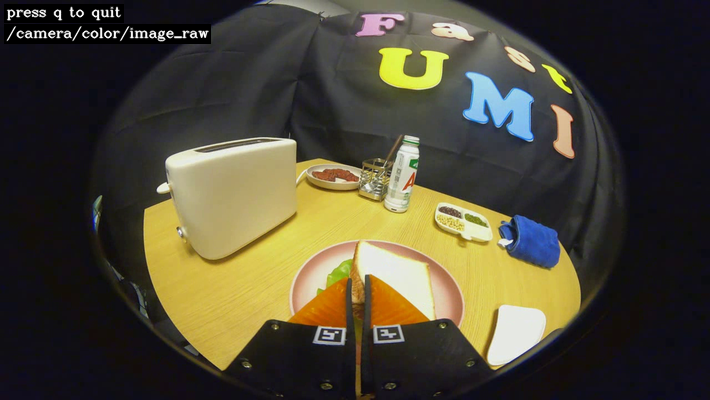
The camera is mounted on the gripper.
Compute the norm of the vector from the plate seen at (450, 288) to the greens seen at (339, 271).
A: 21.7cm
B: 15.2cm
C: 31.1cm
B: 15.2cm
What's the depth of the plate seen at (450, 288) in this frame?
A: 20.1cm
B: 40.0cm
A: 20.1cm
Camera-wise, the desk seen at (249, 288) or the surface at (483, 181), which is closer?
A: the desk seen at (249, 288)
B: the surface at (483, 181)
A: the desk seen at (249, 288)
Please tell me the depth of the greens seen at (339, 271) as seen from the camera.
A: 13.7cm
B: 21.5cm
B: 21.5cm
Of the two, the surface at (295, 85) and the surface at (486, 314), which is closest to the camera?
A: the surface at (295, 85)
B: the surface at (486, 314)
B: the surface at (486, 314)
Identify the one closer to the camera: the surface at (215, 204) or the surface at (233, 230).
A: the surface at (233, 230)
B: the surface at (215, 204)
B: the surface at (215, 204)
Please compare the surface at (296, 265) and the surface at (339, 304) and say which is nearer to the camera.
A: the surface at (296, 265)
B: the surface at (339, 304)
B: the surface at (339, 304)
